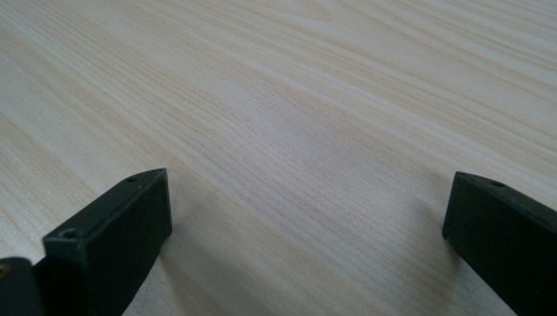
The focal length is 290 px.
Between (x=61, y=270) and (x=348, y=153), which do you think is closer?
(x=61, y=270)

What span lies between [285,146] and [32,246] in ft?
0.310

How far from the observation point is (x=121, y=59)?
0.444 feet

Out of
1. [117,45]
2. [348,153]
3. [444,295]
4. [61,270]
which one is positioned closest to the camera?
[61,270]

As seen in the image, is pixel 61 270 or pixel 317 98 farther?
pixel 317 98

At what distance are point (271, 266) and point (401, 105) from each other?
0.279ft

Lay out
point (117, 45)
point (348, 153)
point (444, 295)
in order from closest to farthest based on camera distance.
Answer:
point (444, 295)
point (348, 153)
point (117, 45)

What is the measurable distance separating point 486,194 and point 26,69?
18.7cm

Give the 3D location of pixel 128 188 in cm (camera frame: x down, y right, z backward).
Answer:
(0.7, -3.6, -6.8)

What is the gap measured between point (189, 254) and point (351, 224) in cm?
5.6

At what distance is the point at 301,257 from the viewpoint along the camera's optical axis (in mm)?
94

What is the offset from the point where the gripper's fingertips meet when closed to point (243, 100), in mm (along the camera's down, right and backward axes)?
(-31, -24, -12)

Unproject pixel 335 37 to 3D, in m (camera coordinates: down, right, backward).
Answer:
(-0.060, 0.029, -0.142)

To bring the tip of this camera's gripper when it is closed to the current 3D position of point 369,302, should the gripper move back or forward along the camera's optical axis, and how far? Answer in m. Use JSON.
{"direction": "back", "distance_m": 0.024}

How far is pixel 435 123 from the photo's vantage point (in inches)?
4.66

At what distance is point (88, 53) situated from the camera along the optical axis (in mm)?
137

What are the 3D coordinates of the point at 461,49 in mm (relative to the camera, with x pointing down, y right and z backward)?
(-53, 90, -138)

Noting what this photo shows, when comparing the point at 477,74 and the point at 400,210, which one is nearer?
the point at 400,210

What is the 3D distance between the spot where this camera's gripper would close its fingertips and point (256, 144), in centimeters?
2.1

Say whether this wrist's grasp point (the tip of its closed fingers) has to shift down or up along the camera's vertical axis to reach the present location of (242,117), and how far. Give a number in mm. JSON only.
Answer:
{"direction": "up", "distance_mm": 23}

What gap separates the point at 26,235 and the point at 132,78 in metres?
0.073

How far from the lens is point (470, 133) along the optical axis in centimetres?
11.6

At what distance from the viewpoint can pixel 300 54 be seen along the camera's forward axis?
0.137m

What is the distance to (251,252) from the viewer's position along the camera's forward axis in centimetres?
9.5

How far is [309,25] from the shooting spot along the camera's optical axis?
14.6 centimetres

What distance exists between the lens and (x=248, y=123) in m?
0.119
